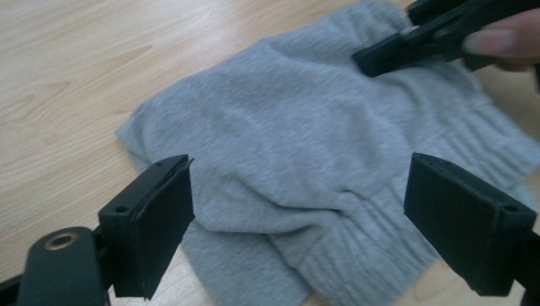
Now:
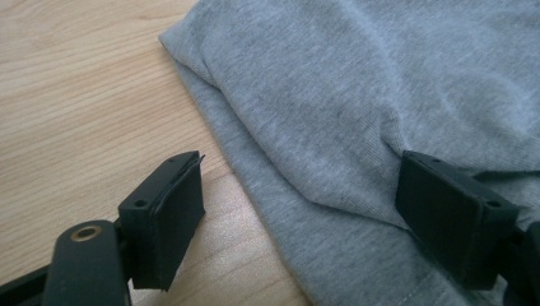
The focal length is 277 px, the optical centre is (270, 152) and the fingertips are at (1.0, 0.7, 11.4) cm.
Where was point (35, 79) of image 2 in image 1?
[49, 166]
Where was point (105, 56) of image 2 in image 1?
[94, 144]
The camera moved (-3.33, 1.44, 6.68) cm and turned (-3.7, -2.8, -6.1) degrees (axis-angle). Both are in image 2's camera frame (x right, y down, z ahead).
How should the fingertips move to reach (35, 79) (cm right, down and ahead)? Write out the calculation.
In image 1: (49, 166)
Lens distortion: small
Without the rotation = (49, 166) rotated by (3.7, 2.8, 6.1) degrees = (71, 126)
Disparity in y = 126 - 79 = 47 px
Pixels from centre = 126 - 152 = -26 px
Depth = (focal length * move down - pixels from centre * move ahead) / disparity = (277 * 1.44 - (-26) * 6.68) / 47 = (398.88 - (-173.68)) / 47 = 572.56 / 47 = 12.2 cm
Right of the camera ~ -10.5 cm
Down from the camera ~ -3.3 cm
Offset = (right, down, depth) - fingertips = (-10.5, -3.3, 12.2) - (1.0, 0.7, 11.4) = (-11.5, -4.0, 0.8) cm
Is that point where the fingertips would close? no
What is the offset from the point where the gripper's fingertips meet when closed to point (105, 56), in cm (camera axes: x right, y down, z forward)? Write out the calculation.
In image 1: (94, 144)
Lens distortion: small
Without the rotation = (94, 144) rotated by (3.7, 2.8, 6.1) degrees = (114, 109)
Disparity in y = 109 - 56 = 53 px
Pixels from centre = 109 - 152 = -43 px
Depth = (focal length * move down - pixels from centre * move ahead) / disparity = (277 * 1.44 - (-43) * 6.68) / 53 = (398.88 - (-287.24)) / 53 = 686.12 / 53 = 12.9 cm
Right of the camera = (x - centre x) * depth / focal length = (105 - 270) * 12.9 / 277 = -7.7 cm
Down from the camera = (y - centre y) * depth / focal length = (56 - 152) * 12.9 / 277 = -4.5 cm
Offset = (right, down, depth) - fingertips = (-7.7, -4.5, 12.9) - (1.0, 0.7, 11.4) = (-8.7, -5.2, 1.5) cm
Is that point where the fingertips would close? no
